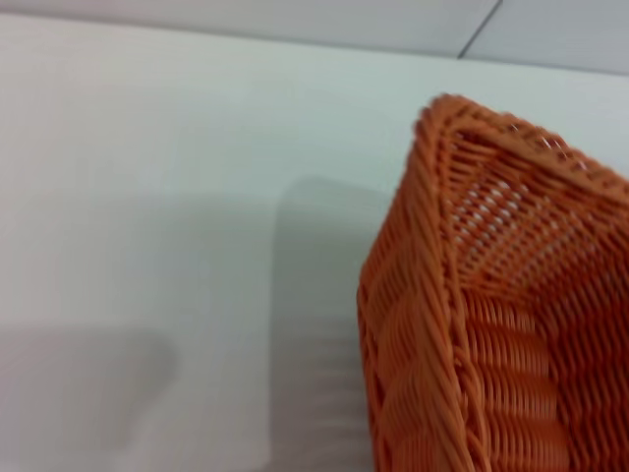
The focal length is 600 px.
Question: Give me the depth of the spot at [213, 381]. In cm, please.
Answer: Roughly 30.9 cm.

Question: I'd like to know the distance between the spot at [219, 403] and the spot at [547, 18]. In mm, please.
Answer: 426 mm or so.

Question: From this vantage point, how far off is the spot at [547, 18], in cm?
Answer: Estimated at 51.7 cm.

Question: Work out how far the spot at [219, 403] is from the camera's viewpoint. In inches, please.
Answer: 12.0 in, roughly.

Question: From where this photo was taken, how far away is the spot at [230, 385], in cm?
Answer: That's 31.1 cm.

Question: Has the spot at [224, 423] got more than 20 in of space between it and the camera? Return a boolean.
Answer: false

